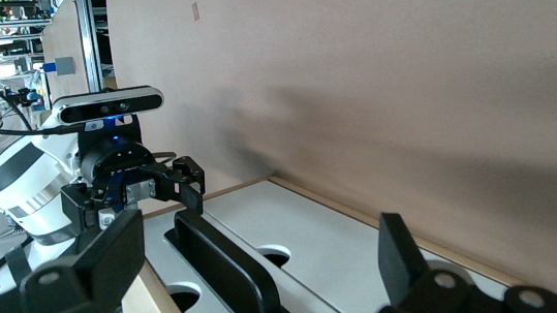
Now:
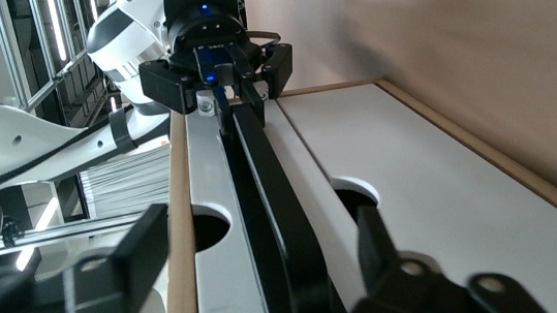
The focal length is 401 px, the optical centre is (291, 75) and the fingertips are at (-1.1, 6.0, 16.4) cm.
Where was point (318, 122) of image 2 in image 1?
[233, 214]
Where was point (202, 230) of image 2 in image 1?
[179, 303]
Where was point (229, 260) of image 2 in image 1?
out of view
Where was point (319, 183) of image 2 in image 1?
[250, 252]
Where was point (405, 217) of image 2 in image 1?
[308, 260]
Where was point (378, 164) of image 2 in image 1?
[284, 233]
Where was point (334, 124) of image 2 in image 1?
[247, 213]
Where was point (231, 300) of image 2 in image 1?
out of view
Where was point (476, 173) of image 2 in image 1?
[346, 226]
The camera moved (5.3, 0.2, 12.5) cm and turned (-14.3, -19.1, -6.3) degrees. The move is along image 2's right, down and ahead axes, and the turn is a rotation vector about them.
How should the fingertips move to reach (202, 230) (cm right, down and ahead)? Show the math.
Match in image 1: (179, 303)
Lens distortion: small
Without the rotation = (179, 303) rotated by (14.3, 19.1, 6.3) degrees = (304, 174)
Shift in x = 304 - 202 = 102 px
Pixels from centre = 304 - 291 = 13 px
Depth = (focal length × move right - pixels from centre × move ahead) / shift = (401 × 5.3 - 13 × 12.5) / 102 = (2125.3 - 162.5) / 102 = 1962.8 / 102 = 19.2 cm
Right of the camera ≈ -4.4 cm
Down from the camera ≈ 7.6 cm
Offset = (right, down, depth) - fingertips = (-4.4, 7.6, 19.2) - (-1.1, 6.0, 16.4) = (-3.3, 1.6, 2.8) cm
Is that point where the fingertips would close? no
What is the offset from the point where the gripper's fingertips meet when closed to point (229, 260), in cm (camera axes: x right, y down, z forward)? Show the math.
Match in image 1: out of view, so can't triangulate
Depth by eye ≈ 16.8 cm
Right of the camera = (x - centre x) × depth / focal length = (229 - 291) × 16.8 / 401 = -2.6 cm
Down from the camera = (y - centre y) × depth / focal length = (260 - 75) × 16.8 / 401 = 7.8 cm
Offset = (right, down, depth) - fingertips = (-2.6, 7.8, 16.8) - (-1.1, 6.0, 16.4) = (-1.5, 1.8, 0.4) cm
Is that point where the fingertips would close? no
